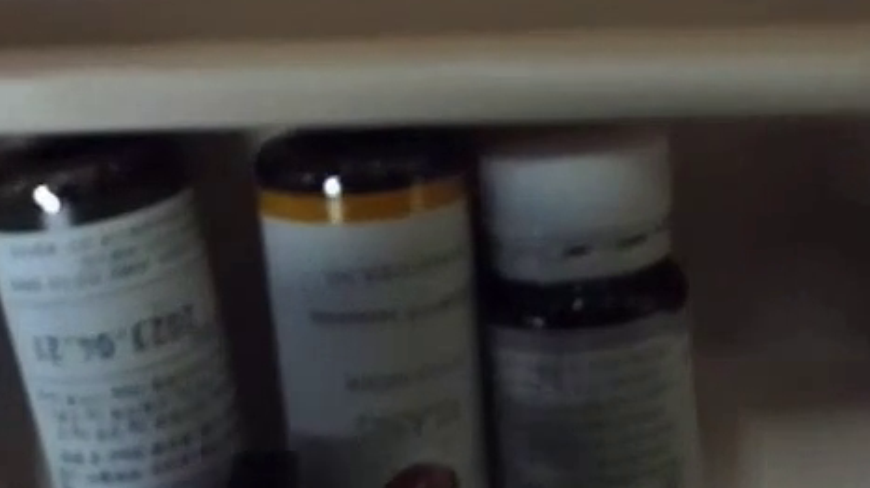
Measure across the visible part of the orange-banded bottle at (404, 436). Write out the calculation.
Physical span ≈ 2.2 cm
Opposite edges: (291, 444), (484, 432)
Span in pixels = √((484 - 291)² + (444 - 432)²) = 193 px
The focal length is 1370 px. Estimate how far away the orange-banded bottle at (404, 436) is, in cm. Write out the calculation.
Depth = focal length × physical span / span in pixels = 1370 × 2.2 / 193 = 15.6 cm
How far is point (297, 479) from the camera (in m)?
0.151
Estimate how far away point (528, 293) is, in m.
0.151
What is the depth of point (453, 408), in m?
0.154
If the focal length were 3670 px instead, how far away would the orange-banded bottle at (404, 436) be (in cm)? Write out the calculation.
Depth = focal length × physical span / span in pixels = 3670 × 2.2 / 193 = 41.8 cm
